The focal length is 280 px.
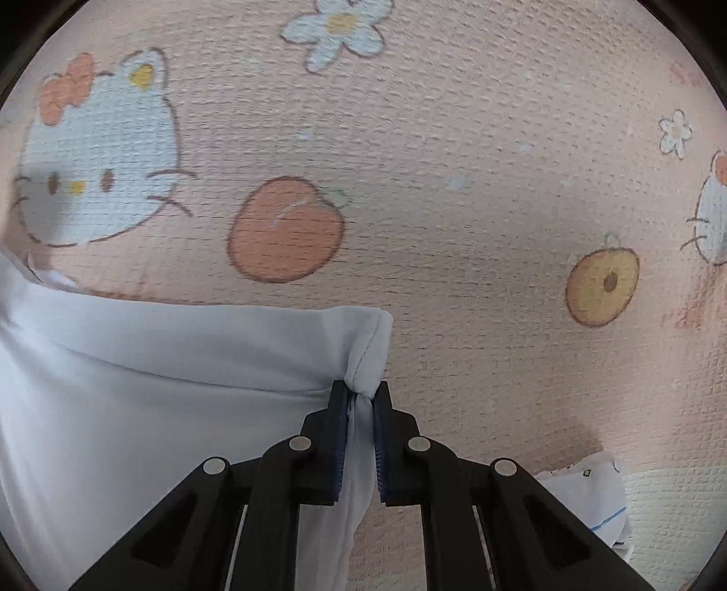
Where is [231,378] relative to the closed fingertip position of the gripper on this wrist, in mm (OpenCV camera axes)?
(-61, -4, -14)

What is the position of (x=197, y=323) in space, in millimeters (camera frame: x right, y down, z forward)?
(-74, 7, 110)

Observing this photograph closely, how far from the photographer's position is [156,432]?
0.10 metres

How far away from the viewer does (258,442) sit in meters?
0.11

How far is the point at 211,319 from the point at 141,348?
0.05 metres

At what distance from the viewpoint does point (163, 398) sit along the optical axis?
10.9 cm

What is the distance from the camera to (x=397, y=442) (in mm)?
77

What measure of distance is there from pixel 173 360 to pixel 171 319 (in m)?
0.02

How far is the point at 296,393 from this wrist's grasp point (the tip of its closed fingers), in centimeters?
3.2

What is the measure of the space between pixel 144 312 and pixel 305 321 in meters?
0.08

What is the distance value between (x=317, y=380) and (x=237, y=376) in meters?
0.04

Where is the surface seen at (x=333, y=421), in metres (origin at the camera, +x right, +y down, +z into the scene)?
(-0.009, 0.037, 0.085)

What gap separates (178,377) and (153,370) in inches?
0.61

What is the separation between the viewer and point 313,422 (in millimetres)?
86

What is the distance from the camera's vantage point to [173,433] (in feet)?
0.33

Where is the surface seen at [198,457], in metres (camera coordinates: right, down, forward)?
(-0.075, 0.068, 0.098)

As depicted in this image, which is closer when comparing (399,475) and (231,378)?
(399,475)

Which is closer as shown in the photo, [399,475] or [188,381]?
[399,475]

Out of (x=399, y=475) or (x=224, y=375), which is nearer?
(x=399, y=475)

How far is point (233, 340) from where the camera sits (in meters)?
0.11

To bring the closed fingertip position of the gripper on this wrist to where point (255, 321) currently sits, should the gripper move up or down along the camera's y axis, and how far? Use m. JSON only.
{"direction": "up", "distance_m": 0.031}

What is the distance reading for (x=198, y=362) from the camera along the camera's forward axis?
0.11 m

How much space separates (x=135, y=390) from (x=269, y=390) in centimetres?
7.8

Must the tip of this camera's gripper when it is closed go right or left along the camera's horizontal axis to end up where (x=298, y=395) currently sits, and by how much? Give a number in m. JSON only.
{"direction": "left", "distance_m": 0.029}

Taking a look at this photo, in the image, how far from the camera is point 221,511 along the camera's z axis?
0.05 metres
